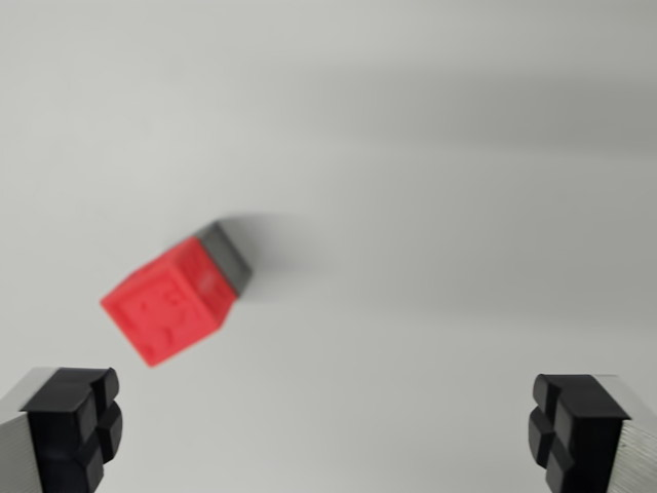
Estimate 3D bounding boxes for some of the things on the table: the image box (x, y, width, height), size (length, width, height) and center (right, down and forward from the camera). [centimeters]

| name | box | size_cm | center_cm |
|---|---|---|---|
| red block | [102, 237, 135, 129] | [5.8, 5.6, 10.5] | [-10.1, 2.6, 37.6] |

